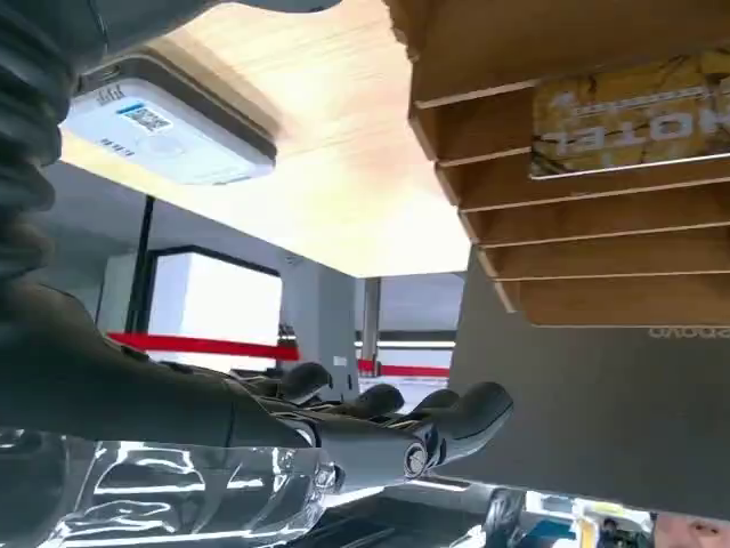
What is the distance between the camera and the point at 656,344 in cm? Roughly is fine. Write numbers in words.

Thirty-three centimetres.

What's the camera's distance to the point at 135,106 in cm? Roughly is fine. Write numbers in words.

Twenty-eight centimetres.

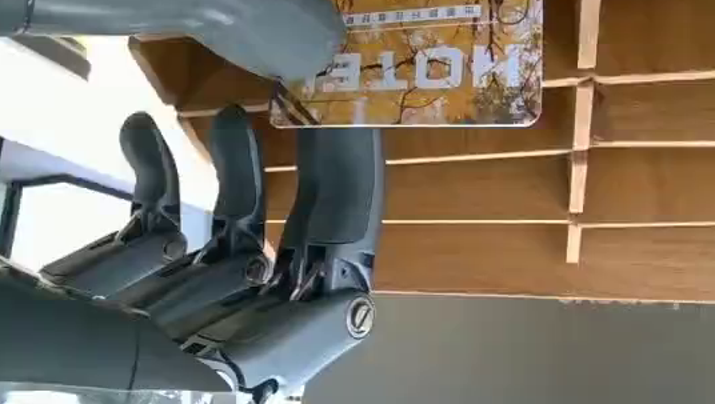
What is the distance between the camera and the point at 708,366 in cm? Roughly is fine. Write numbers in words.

Thirty centimetres.

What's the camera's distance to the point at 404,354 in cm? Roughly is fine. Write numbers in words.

Thirty-five centimetres.

